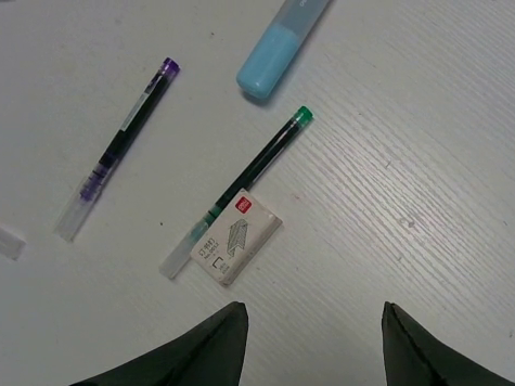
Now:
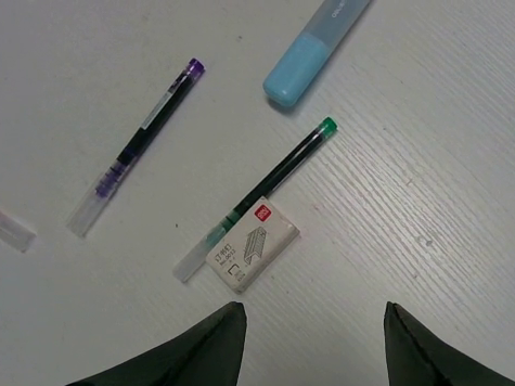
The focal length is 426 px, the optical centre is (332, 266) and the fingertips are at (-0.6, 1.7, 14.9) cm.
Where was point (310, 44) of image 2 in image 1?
[280, 35]
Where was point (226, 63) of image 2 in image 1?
[200, 60]
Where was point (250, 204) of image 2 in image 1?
[231, 197]
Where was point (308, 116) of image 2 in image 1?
[283, 107]
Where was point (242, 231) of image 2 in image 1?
[224, 224]
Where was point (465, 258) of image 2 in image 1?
[448, 237]
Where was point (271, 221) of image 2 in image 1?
[252, 212]
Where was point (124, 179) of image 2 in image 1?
[107, 181]
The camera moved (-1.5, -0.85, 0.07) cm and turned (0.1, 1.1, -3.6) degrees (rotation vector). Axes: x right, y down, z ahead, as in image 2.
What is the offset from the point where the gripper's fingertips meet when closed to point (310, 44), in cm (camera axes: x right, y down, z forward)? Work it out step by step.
Same point in image 1: (280, 35)
Lens distortion: small
Without the rotation = (280, 35) rotated by (-0.1, -1.1, 3.6) degrees = (286, 32)
Shift in x = 286 - 310 = -24 px
Pixels from centre = 286 - 332 = -46 px
Depth = (focal length × move right - pixels from centre × move ahead) / shift = (426 × (-1.5) - (-46) × 0.07) / (-24) = (-639 - (-3.22)) / (-24) = -635.78 / (-24) = 26.5 cm
Right of the camera = (x - centre x) × depth / focal length = (310 - 332) × 26.5 / 426 = -1.4 cm
Down from the camera = (y - centre y) × depth / focal length = (44 - 266) × 26.5 / 426 = -13.8 cm
From the fingertips = (right, down, depth) - fingertips = (-1.4, -13.8, 26.5) - (-0.6, 1.7, 14.9) = (-0.8, -15.5, 11.6) cm
Between the fingers? no
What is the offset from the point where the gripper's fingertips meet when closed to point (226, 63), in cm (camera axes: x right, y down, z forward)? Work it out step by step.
Same point in image 1: (200, 60)
Lens distortion: small
Without the rotation = (200, 60) rotated by (-0.1, -1.1, 3.6) degrees = (204, 52)
Shift in x = 204 - 226 = -22 px
Pixels from centre = 204 - 332 = -128 px
Depth = (focal length × move right - pixels from centre × move ahead) / shift = (426 × (-1.5) - (-128) × 0.07) / (-22) = (-639 - (-8.96)) / (-22) = -630.04 / (-22) = 28.6 cm
Right of the camera ≈ -7.2 cm
Down from the camera ≈ -13.8 cm
From the fingertips = (right, down, depth) - fingertips = (-7.2, -13.8, 28.6) - (-0.6, 1.7, 14.9) = (-6.6, -15.5, 13.7) cm
Between the fingers? no
